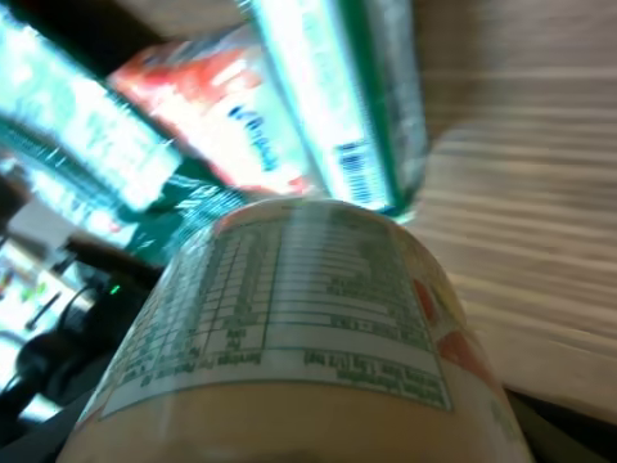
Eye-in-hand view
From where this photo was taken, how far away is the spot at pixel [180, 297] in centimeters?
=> About 7.3 centimetres
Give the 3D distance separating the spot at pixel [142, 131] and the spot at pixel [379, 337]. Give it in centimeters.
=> About 13.4 centimetres
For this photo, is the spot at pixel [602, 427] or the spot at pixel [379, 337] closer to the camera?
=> The spot at pixel [379, 337]
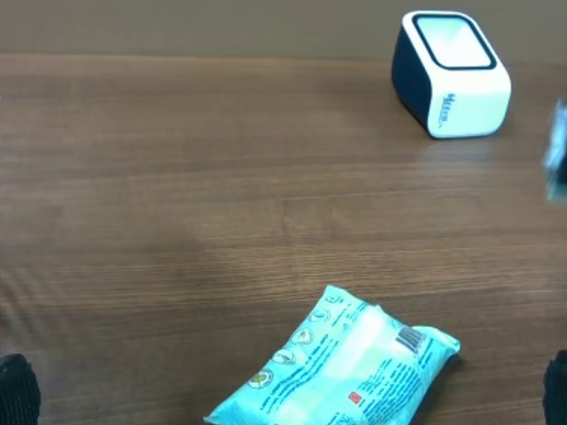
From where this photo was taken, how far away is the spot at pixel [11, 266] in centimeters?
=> About 31.4 centimetres
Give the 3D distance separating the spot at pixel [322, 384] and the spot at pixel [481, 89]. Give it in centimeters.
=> About 34.6 centimetres
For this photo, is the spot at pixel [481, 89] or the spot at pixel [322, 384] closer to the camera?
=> The spot at pixel [322, 384]
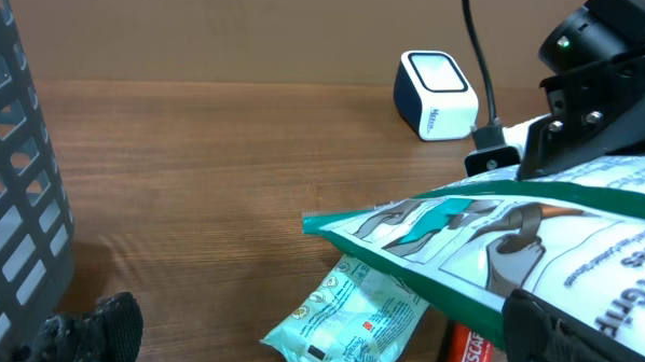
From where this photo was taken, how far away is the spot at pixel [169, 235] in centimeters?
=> About 31.2 centimetres
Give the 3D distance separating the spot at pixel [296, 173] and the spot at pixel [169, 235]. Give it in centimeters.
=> About 15.0 centimetres
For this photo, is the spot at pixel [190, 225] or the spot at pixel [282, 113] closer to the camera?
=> The spot at pixel [190, 225]
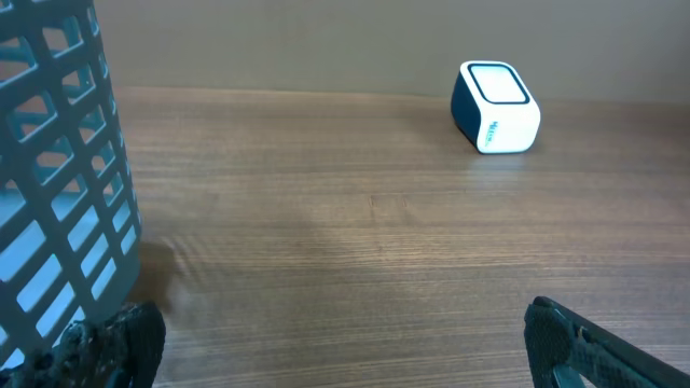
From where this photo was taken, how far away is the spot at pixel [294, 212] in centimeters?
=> About 35.8 centimetres
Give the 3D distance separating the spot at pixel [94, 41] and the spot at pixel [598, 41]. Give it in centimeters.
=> About 71.8 centimetres
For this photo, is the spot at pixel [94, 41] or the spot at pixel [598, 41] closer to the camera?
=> The spot at pixel [94, 41]
